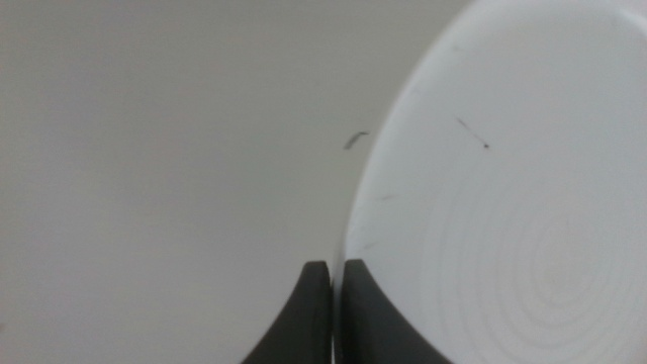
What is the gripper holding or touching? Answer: It appears to be gripping the rim of a pale, round dish-like object.
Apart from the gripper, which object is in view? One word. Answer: Dish
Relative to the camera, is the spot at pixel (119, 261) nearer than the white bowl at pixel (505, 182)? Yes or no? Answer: No.
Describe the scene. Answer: A large, pale, round dish-like object fills the right side of the view, with its rim near dark gripper fingers at the bottom. Behind it is a plain grey surface with a small dark curved mark. The image is somewhat blurry.
